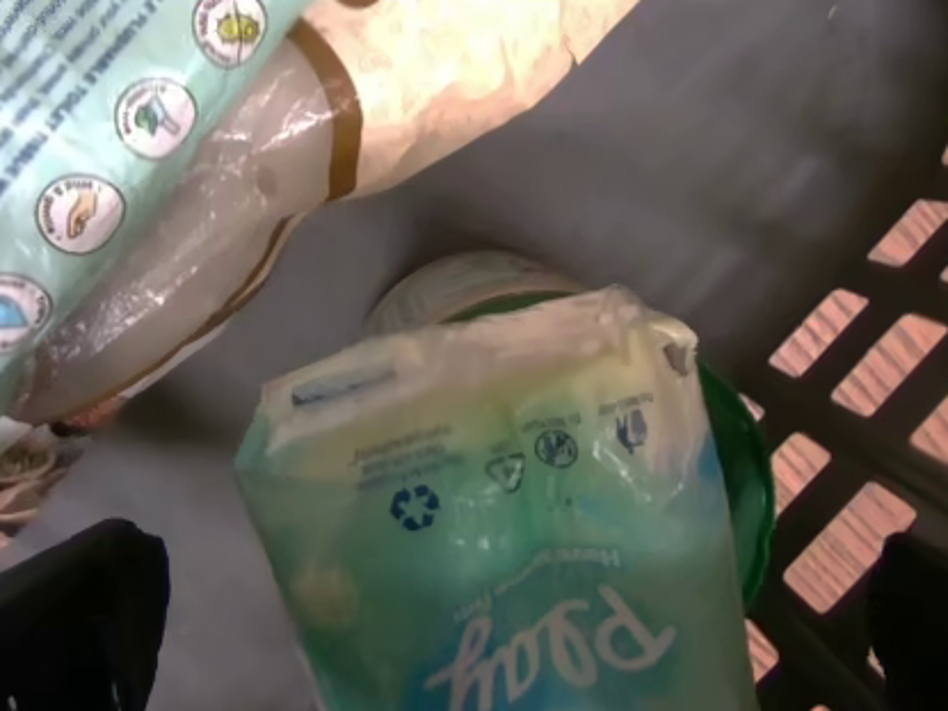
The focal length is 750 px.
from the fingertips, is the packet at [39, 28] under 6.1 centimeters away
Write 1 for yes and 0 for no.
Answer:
0
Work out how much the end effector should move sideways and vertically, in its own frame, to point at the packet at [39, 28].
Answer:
left: 7.0 centimeters and up: 6.0 centimeters
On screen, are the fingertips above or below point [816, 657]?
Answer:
above
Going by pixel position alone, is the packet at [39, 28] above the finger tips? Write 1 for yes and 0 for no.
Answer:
1
